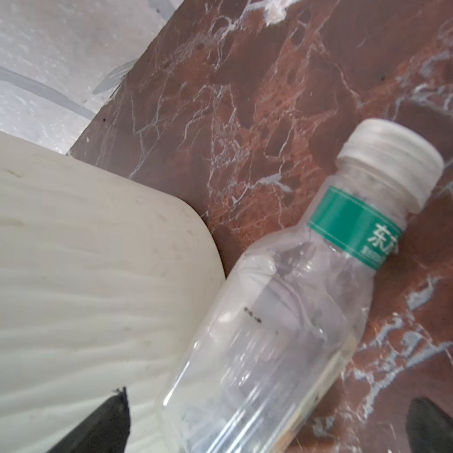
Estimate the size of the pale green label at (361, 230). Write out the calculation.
Actual size: about 3.4 cm
Opposite edges: (319, 203), (391, 250)
Apparent size = sqrt((391 - 319)^2 + (250 - 203)^2) = 86 px
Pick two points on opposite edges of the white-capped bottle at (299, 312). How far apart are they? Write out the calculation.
Actual size: about 6.0 cm
Opposite edges: (230, 272), (356, 345)
Apparent size = sqrt((356 - 230)^2 + (345 - 272)^2) = 146 px
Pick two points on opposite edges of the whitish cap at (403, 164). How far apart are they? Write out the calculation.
Actual size: about 3.8 cm
Opposite edges: (355, 129), (433, 186)
Apparent size = sqrt((433 - 355)^2 + (186 - 129)^2) = 97 px
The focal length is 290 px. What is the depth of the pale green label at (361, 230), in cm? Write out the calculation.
Distance from the camera = focal length * actual size / apparent size = 290 * 3.4 / 86 = 11.5 cm
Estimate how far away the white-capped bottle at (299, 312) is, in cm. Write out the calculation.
Distance from the camera = focal length * actual size / apparent size = 290 * 6.0 / 146 = 11.9 cm
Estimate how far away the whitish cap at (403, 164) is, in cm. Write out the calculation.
Distance from the camera = focal length * actual size / apparent size = 290 * 3.8 / 97 = 11.4 cm
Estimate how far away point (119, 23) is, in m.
0.323
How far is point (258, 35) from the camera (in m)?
0.214
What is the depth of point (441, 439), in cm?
7.5
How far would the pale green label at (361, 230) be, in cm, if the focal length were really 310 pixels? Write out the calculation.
Distance from the camera = focal length * actual size / apparent size = 310 * 3.4 / 86 = 12.3 cm
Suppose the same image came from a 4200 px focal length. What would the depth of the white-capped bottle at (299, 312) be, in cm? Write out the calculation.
Distance from the camera = focal length * actual size / apparent size = 4200 * 6.0 / 146 = 172.6 cm
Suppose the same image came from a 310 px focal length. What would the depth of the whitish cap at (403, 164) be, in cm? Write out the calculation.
Distance from the camera = focal length * actual size / apparent size = 310 * 3.8 / 97 = 12.1 cm
